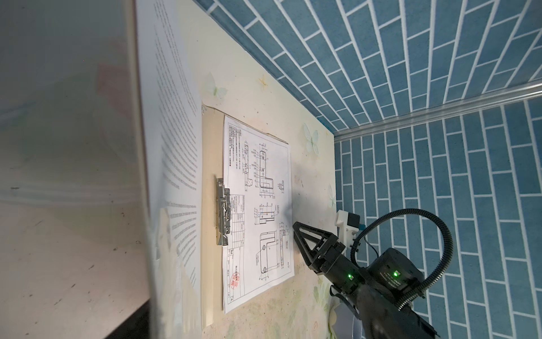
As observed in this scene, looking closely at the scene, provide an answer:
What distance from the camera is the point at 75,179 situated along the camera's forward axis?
0.176 m

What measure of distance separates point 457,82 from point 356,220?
476 mm

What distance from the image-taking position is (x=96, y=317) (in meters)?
0.181

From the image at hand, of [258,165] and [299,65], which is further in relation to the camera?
[299,65]

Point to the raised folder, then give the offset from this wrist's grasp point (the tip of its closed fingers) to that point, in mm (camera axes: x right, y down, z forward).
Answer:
[67, 147], offset (-180, -83, 79)

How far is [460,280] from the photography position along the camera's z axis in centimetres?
55.6

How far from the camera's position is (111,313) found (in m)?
0.190

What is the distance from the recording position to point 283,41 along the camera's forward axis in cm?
40.2

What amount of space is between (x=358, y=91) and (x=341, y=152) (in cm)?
30.0

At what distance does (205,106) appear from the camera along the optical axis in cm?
29.8

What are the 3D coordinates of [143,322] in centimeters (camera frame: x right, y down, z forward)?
(-4.6, 4.9, 7.2)

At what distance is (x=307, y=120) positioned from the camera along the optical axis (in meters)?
0.602

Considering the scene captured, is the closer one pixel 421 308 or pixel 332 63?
pixel 332 63

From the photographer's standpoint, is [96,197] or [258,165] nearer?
[96,197]

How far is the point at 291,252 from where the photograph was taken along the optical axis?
473 millimetres

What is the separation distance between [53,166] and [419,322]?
1.684ft

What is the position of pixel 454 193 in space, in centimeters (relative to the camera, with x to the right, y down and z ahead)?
(59.7, 2.5, 59.2)

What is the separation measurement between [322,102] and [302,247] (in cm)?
45.9
